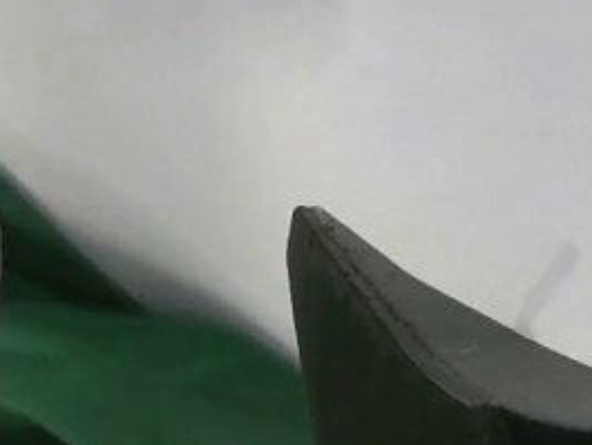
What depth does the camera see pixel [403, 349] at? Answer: 92 millimetres.
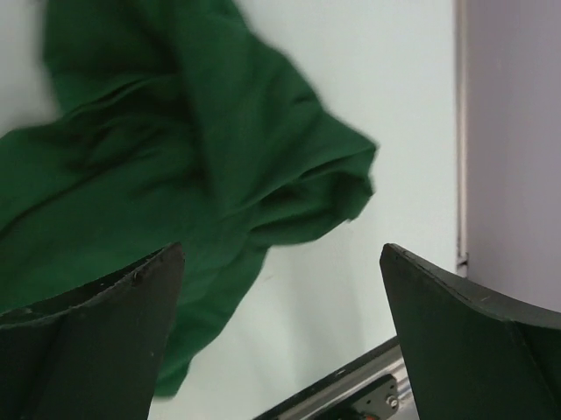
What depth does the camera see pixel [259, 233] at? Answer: 291 millimetres.
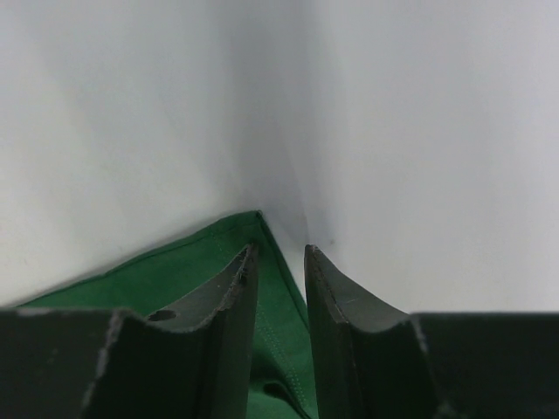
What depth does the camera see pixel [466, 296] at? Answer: 158 millimetres.
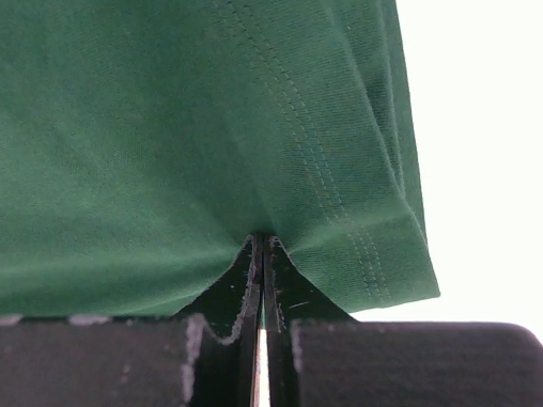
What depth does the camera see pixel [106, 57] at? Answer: 108 millimetres.
